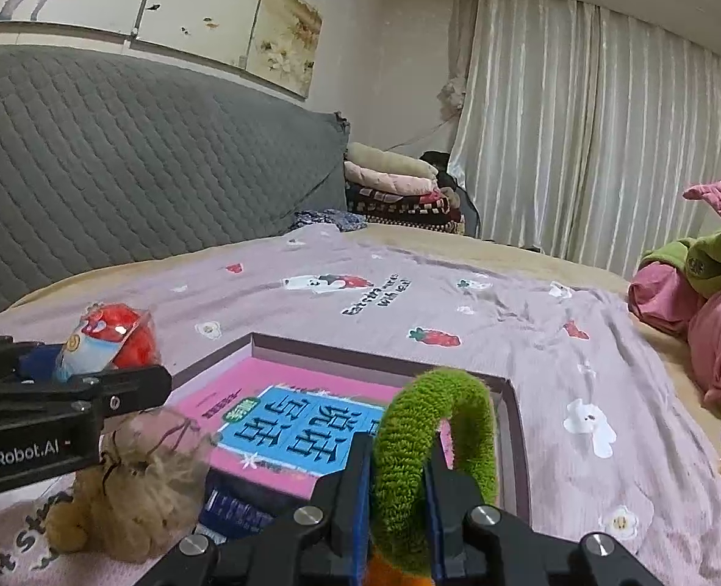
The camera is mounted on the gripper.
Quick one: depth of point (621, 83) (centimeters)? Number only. 202.1
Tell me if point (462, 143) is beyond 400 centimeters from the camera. no
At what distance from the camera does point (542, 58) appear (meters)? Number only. 2.230
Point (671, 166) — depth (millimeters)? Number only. 2033
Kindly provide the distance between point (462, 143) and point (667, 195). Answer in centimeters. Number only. 166.3
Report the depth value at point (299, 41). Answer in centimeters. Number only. 166.5
